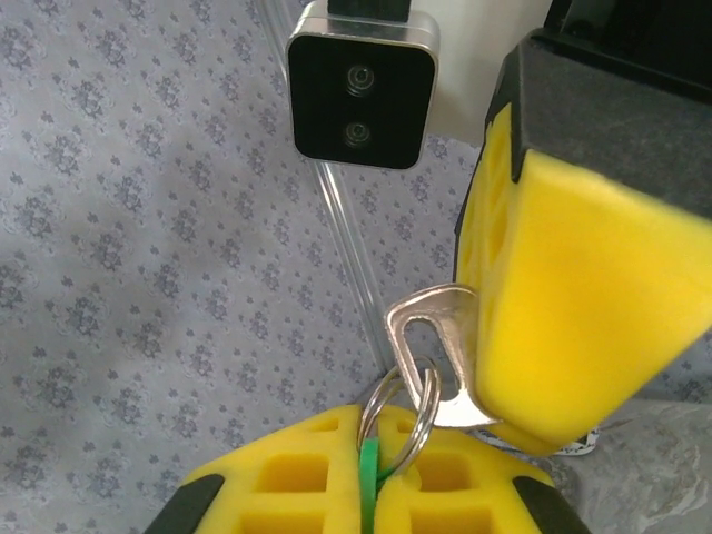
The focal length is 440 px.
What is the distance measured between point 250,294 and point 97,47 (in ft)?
1.352

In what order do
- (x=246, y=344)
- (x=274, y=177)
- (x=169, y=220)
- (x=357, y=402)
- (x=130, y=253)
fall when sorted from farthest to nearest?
1. (x=357, y=402)
2. (x=274, y=177)
3. (x=246, y=344)
4. (x=169, y=220)
5. (x=130, y=253)

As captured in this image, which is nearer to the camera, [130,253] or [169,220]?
[130,253]

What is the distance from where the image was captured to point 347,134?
134 millimetres

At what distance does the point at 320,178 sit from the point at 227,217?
230mm

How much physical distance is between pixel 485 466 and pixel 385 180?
2.540ft

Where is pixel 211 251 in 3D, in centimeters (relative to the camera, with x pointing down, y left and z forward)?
(-2.5, 23.5, 68.5)

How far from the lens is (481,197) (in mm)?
96

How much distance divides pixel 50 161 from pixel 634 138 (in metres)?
0.640

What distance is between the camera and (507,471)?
6.5cm

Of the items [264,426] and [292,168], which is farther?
[292,168]

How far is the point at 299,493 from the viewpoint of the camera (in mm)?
60

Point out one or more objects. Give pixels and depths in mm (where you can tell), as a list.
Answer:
- wire keyring (421, 428)
- silver key (431, 318): 75 mm

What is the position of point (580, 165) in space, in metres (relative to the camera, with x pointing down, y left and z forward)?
(-0.015, -0.031, 0.062)

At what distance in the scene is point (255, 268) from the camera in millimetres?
743

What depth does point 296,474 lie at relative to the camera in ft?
0.238

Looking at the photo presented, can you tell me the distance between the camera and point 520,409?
61 millimetres

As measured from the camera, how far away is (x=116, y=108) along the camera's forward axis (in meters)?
0.597
